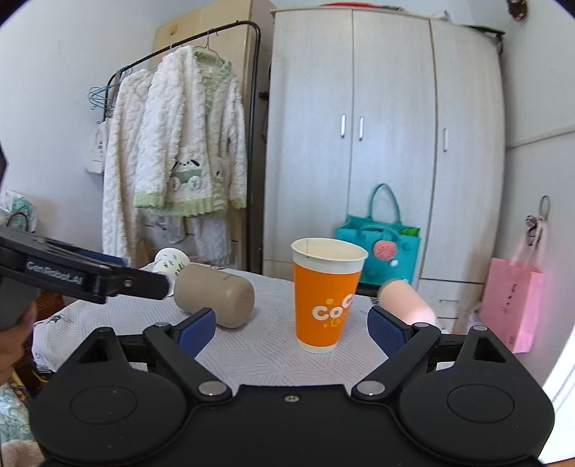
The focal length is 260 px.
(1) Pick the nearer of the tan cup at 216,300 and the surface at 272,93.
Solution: The tan cup at 216,300
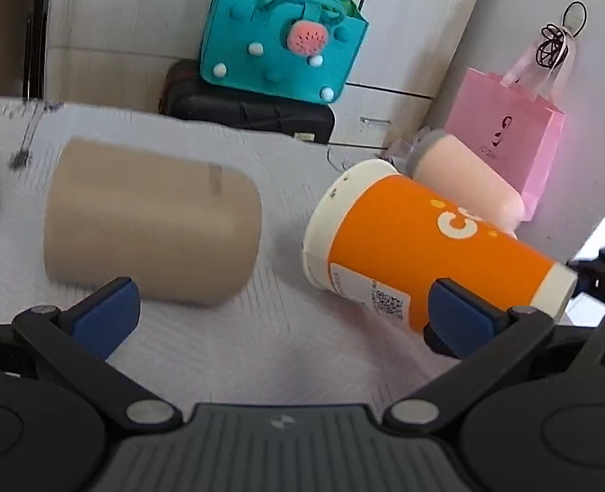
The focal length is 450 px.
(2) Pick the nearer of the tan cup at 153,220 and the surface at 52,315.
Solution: The surface at 52,315
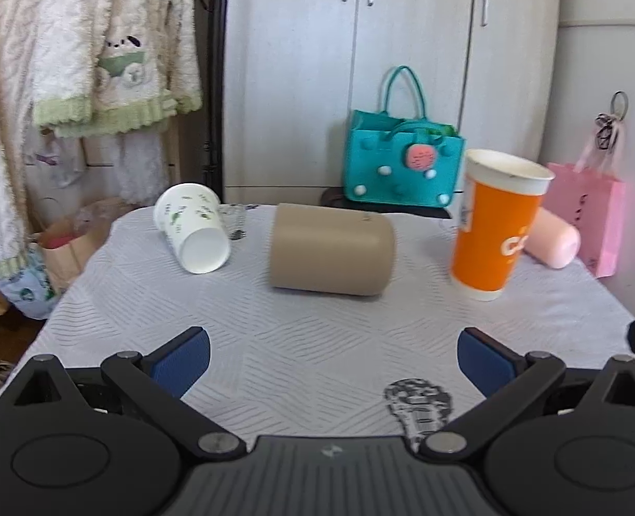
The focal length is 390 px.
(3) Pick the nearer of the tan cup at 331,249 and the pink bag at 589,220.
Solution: The tan cup
